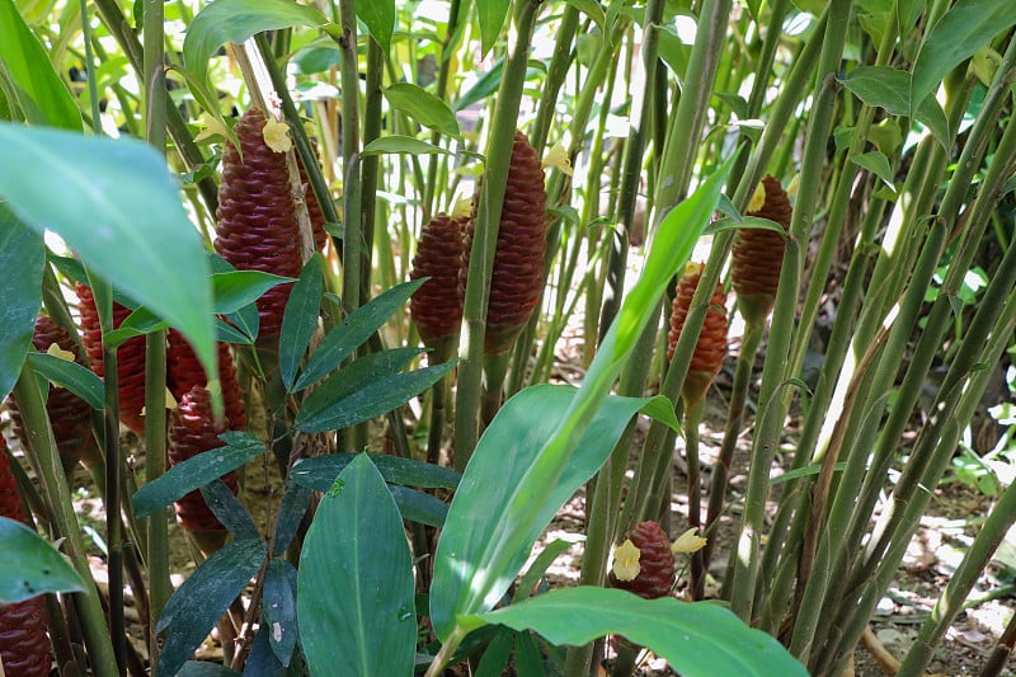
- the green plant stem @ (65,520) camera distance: 0.785 m.
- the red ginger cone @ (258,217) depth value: 0.915 m.
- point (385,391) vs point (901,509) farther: Point (901,509).
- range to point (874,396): 1.036 m.
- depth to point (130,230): 0.453 m.
